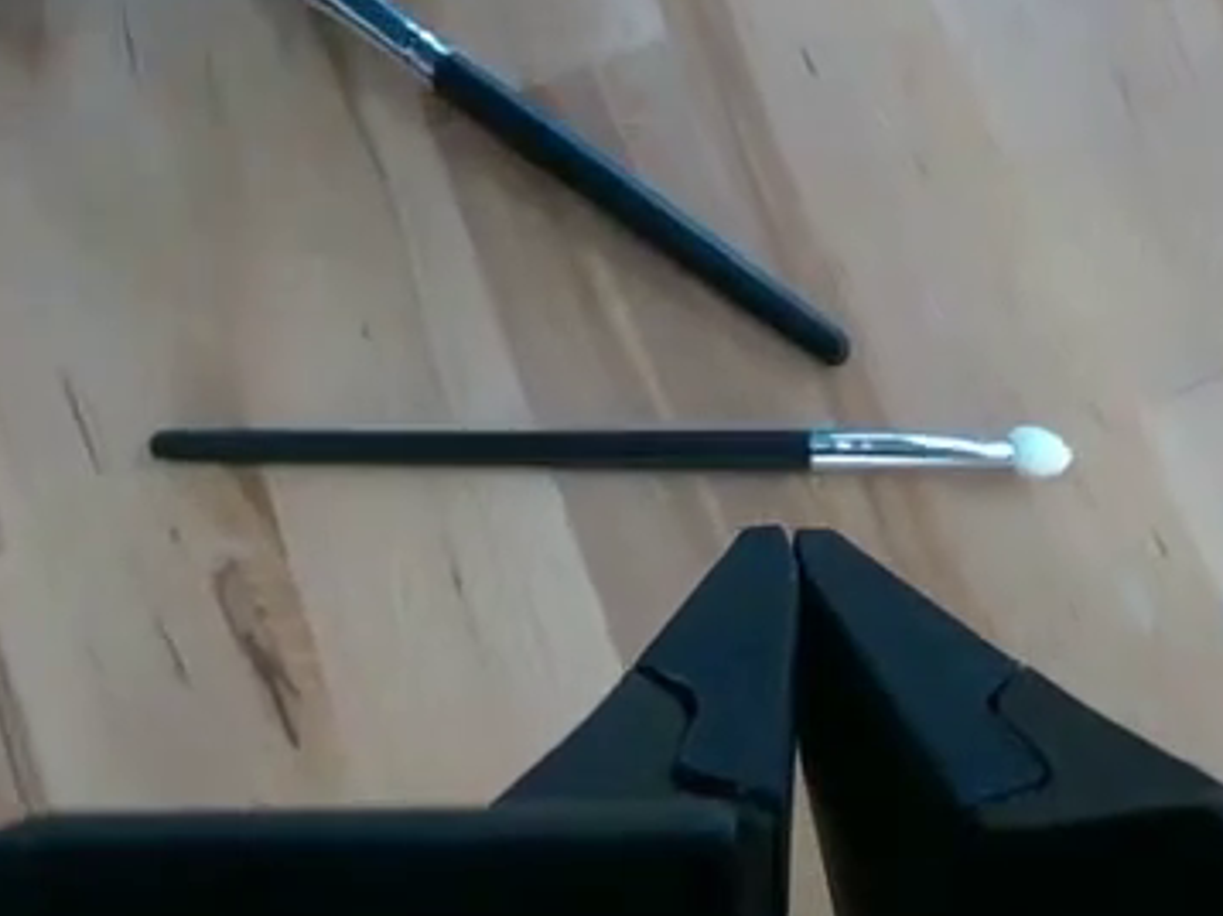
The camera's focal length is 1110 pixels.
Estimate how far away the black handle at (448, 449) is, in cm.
18.0
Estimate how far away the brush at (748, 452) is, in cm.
17.8
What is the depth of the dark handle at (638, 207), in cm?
19.1
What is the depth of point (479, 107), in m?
0.190
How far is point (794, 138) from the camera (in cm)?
18.5
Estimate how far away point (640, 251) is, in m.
0.183
